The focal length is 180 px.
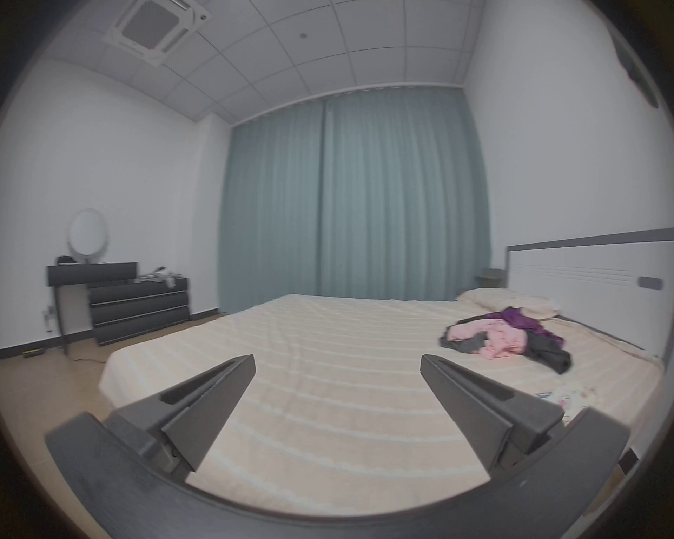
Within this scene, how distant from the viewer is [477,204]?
1506 mm

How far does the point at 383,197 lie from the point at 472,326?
1.477 m

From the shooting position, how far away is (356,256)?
182.6 cm

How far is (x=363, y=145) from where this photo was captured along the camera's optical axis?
1.748 m

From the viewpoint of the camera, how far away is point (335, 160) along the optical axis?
182.9cm

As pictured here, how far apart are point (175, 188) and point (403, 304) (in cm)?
299.6

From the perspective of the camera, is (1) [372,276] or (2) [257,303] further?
(2) [257,303]

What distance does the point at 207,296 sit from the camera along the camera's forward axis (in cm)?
213.2

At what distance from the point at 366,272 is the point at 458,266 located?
0.947 metres

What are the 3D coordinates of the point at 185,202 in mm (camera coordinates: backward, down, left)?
(-1868, -875, 1959)

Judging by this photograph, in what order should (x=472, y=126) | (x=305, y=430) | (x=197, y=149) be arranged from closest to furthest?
(x=305, y=430)
(x=472, y=126)
(x=197, y=149)

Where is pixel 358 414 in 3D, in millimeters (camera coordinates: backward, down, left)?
(-328, 311, -47)

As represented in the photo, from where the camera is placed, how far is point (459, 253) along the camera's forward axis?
1.618m

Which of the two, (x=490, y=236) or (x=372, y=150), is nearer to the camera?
(x=490, y=236)

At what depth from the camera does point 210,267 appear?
2.178 metres

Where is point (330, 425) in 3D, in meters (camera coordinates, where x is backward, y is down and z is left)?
(-0.295, 0.313, 0.012)

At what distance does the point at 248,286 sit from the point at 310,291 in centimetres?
85.7

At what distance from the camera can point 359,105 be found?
1736 mm

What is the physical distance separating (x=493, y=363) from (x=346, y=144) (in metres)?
2.223

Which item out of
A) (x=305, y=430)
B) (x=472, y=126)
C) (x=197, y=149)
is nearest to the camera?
(x=305, y=430)

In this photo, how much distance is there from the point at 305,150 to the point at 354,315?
1947mm

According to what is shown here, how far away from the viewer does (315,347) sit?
653mm

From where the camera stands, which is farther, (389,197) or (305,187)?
(305,187)
